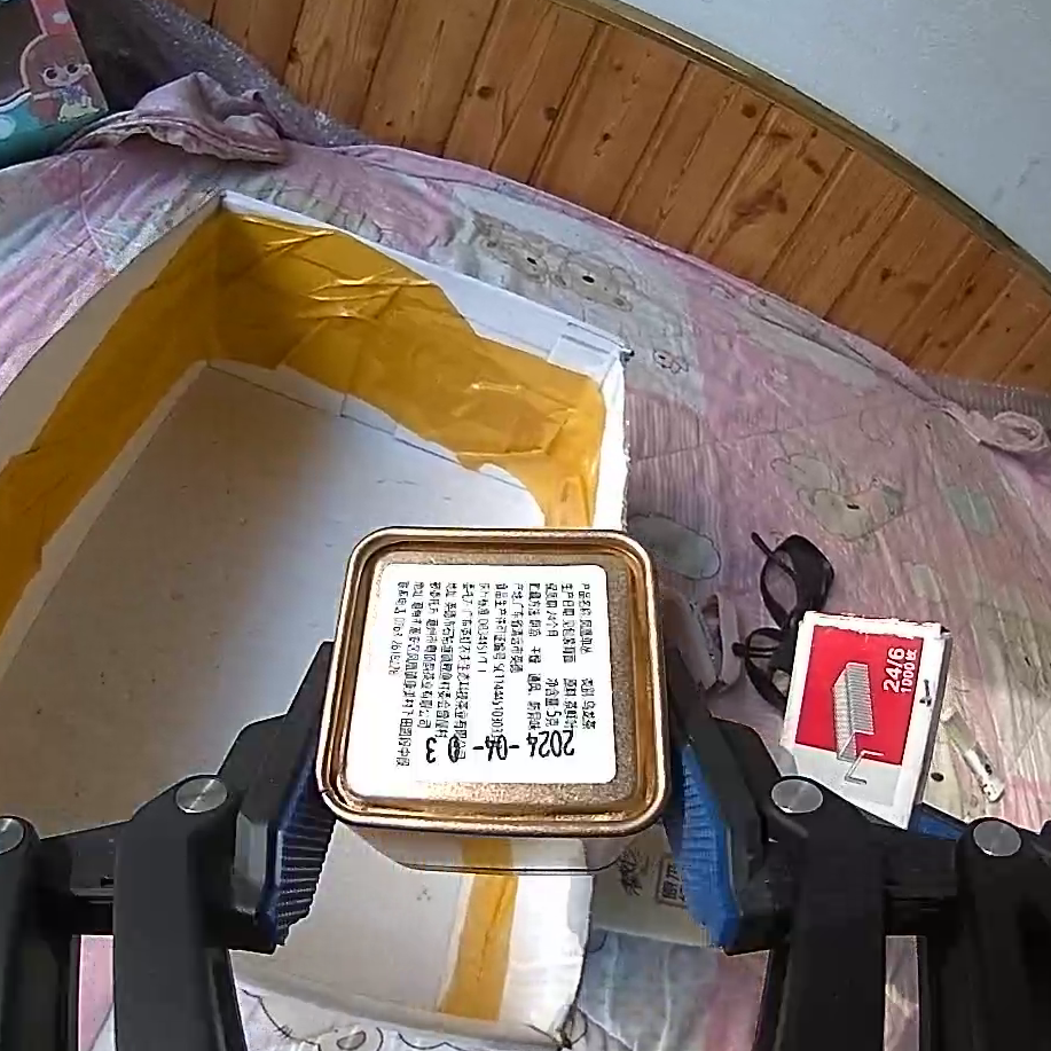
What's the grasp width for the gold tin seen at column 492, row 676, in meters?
~0.046 m.

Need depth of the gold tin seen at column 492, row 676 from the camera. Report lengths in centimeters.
~9.3 cm.

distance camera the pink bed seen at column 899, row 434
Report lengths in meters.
~0.672 m.

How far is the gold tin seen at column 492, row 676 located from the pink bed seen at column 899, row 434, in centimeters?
~72.8 cm.

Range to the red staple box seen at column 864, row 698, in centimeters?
~13.9 cm.

